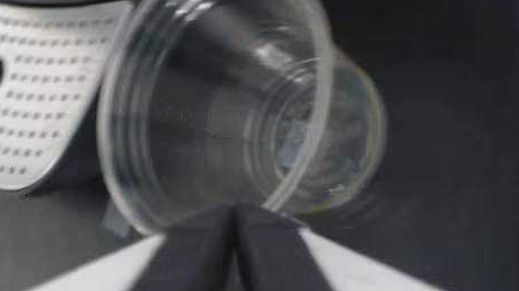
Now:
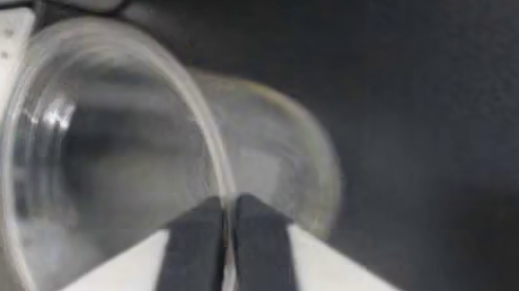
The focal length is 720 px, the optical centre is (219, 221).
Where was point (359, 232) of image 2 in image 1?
[398, 195]
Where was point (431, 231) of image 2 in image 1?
[462, 192]
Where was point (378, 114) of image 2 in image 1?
[421, 91]
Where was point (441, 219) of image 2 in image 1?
[471, 181]
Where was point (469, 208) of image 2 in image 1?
[497, 171]
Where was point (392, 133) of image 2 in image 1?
[432, 108]
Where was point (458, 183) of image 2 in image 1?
[488, 149]
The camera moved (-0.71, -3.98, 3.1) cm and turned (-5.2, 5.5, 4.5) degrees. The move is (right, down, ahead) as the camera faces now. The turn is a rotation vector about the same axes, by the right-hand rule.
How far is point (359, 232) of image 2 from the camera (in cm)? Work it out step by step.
Same point in image 1: (398, 195)
Lens distortion: small
With the camera's turn undone = (398, 195) rotated by (5.2, -5.5, -4.5) degrees = (322, 119)
Disparity in y = 119 − 232 = -113 px
Pixels from centre = 119 − 221 = -102 px
Depth = (focal length × move down − pixels from centre × move ahead) ÷ disparity = (720 × (-3.98) − (-102) × 3.1) ÷ (-113) = (-2865.6 − (-316.2)) ÷ (-113) = -2549.4 ÷ (-113) = 22.6 cm
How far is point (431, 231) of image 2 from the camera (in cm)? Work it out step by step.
Same point in image 1: (462, 192)
Lens distortion: small
With the camera's turn undone = (462, 192) rotated by (5.2, -5.5, -4.5) degrees = (384, 112)
Disparity in y = 112 − 231 = -119 px
Pixels from centre = 112 − 221 = -109 px
Depth = (focal length × move down − pixels from centre × move ahead) ÷ disparity = (720 × (-3.98) − (-109) × 3.1) ÷ (-119) = (-2865.6 − (-337.9)) ÷ (-119) = -2527.7 ÷ (-119) = 21.2 cm
